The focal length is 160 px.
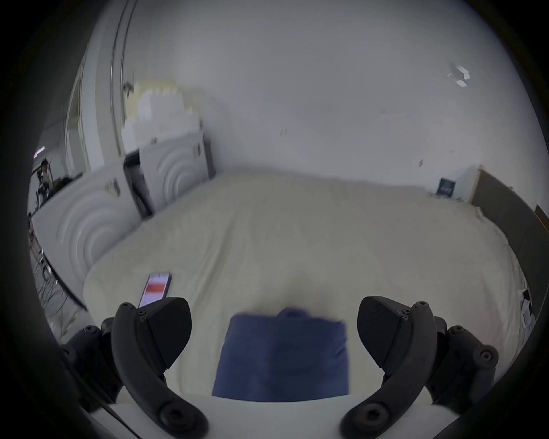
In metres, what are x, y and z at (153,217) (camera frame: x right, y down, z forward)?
(-0.587, -0.013, 0.646)

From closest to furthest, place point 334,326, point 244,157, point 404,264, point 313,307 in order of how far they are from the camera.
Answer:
point 334,326, point 313,307, point 404,264, point 244,157

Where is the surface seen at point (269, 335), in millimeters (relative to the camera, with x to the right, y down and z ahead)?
(-9, 191, 224)

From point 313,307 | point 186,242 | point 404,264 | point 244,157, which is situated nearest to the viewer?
point 313,307

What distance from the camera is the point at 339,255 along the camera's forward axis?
433 millimetres

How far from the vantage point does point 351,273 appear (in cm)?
38.1

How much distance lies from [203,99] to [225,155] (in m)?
0.54

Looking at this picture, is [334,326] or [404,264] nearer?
[334,326]

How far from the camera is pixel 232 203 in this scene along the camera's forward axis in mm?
703

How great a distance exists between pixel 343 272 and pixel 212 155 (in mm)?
1337

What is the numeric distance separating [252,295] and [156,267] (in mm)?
323

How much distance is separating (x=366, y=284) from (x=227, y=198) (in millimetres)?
671

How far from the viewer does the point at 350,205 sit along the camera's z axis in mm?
663

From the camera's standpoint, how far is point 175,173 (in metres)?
0.89

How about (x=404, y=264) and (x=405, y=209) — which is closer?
(x=404, y=264)

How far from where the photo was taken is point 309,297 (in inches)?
13.37

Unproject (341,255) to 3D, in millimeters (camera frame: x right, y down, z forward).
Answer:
(190, 101, 435)

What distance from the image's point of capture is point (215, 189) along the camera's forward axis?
868mm

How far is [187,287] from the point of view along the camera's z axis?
0.36m

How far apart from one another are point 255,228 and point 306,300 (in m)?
0.30

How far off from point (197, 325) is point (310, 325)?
0.24 m

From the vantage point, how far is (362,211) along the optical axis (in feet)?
2.03

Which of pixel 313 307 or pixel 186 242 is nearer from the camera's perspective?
pixel 313 307
